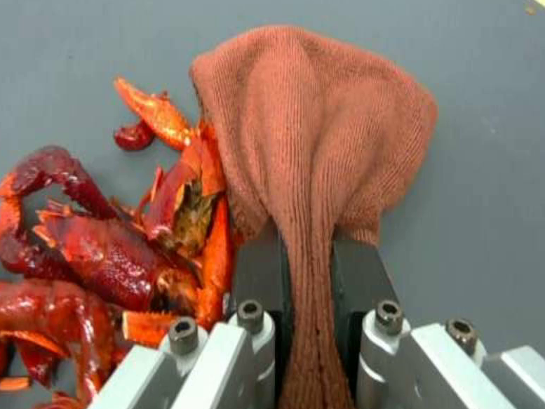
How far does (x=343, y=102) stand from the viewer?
15.1 centimetres

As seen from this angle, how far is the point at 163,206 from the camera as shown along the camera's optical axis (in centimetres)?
13.4

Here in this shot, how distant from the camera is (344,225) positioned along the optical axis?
0.130 metres

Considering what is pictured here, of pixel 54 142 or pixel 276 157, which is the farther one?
pixel 54 142

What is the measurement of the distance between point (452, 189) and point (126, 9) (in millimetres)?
216

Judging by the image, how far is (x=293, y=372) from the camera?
0.314 ft

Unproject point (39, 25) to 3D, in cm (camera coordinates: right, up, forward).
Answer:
(-15.0, 8.6, 22.4)

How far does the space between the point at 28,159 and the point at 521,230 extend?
0.227m

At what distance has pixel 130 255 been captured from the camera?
0.128m

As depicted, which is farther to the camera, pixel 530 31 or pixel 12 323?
pixel 530 31

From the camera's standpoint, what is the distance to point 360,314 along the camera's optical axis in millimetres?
90

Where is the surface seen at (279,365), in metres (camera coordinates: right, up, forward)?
(0.002, -0.033, 0.094)

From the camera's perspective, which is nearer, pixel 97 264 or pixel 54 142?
pixel 97 264

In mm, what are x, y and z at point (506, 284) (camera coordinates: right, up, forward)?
(100, -26, 145)

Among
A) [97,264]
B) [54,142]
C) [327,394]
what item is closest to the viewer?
[327,394]

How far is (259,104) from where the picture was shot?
145mm

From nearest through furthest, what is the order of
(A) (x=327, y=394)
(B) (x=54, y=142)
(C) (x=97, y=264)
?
(A) (x=327, y=394)
(C) (x=97, y=264)
(B) (x=54, y=142)

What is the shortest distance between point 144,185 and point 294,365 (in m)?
0.106

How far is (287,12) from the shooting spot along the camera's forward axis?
0.233 metres

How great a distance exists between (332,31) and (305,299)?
16.2 cm

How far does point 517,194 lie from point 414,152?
6.1cm

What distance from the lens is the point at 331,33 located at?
0.732 ft

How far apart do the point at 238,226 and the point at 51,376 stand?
0.268ft
